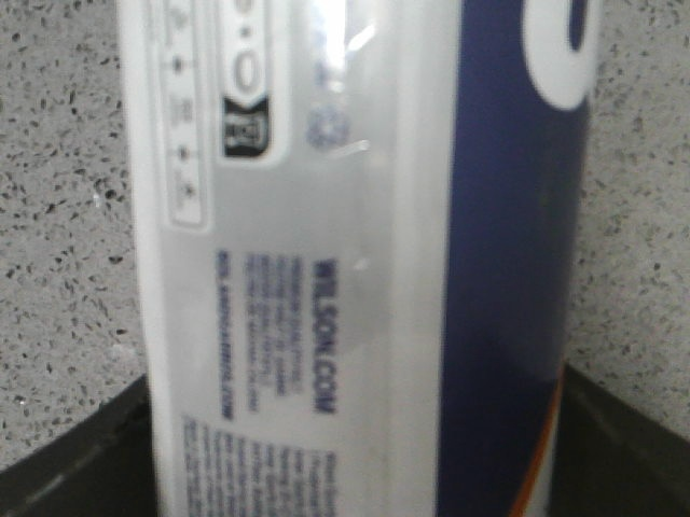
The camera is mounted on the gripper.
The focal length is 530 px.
Question: From the camera, how far is the point at (120,92)? Answer in a sentence.
Answer: The point at (120,92) appears at a camera distance of 0.135 m.

Question: From the camera, how far is the point at (233,113)? Answer in a sentence.
Answer: The point at (233,113) appears at a camera distance of 0.060 m.

Question: From the camera, how far is the point at (613,369)? Answer in a sentence.
Answer: The point at (613,369) appears at a camera distance of 0.151 m.

